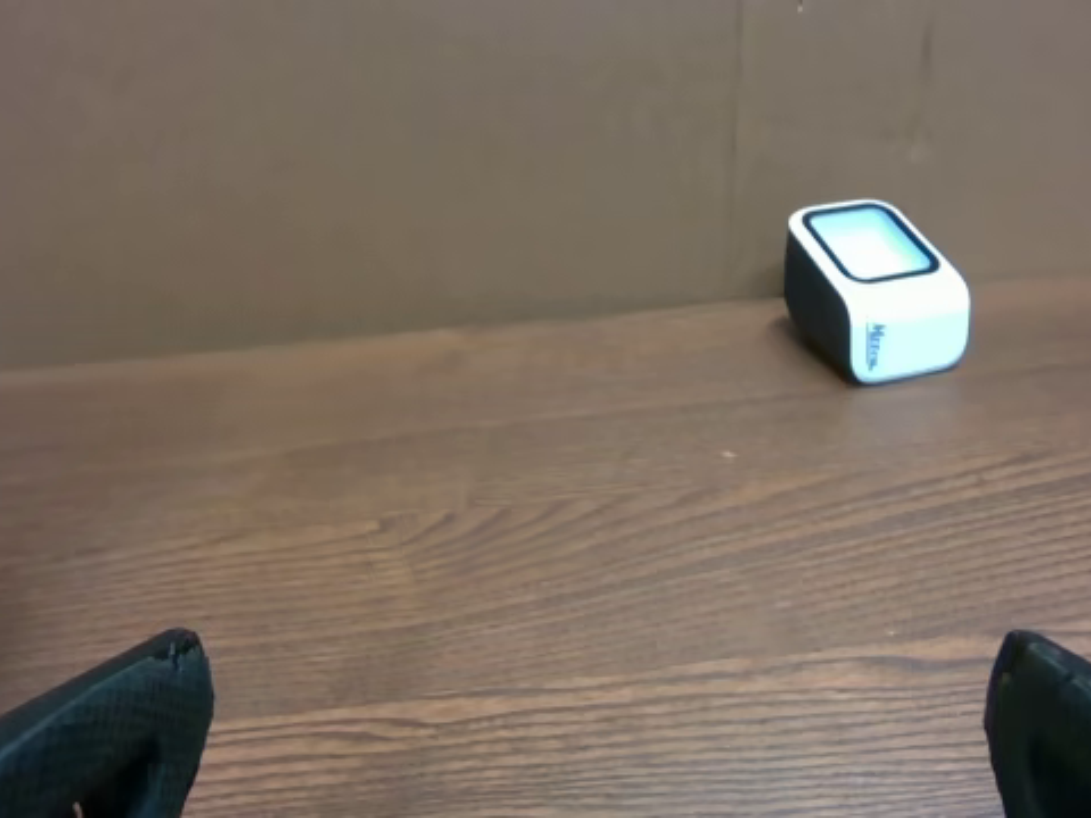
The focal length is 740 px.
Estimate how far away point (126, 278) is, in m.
0.61
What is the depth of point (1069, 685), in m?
0.08
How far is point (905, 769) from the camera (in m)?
0.26
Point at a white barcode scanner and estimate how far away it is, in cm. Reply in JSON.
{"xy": [873, 285], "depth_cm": 47.4}
